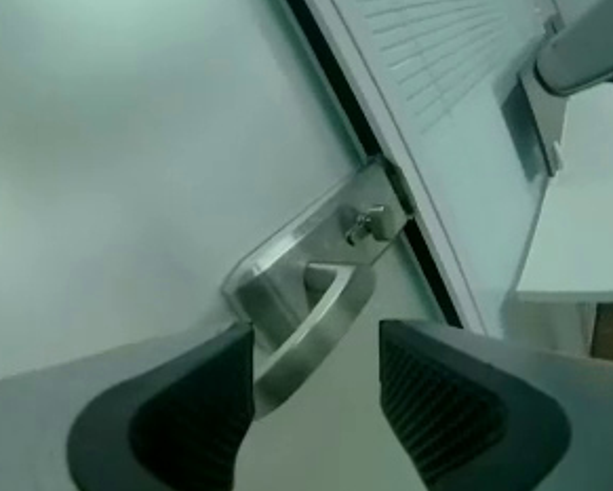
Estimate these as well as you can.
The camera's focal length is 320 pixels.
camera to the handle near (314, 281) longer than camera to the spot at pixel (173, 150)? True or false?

True

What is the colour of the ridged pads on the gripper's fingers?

Black or very dark grey

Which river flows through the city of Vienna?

The Danube flows through Vienna.

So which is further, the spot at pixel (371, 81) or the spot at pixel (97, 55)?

spot at pixel (371, 81)

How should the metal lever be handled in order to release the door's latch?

Grasp it firmly and rotate it gently

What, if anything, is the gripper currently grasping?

The gripper does not appear to be grasping anything, as its jaws are open.

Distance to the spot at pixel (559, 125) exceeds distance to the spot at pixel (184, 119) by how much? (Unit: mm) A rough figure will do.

435

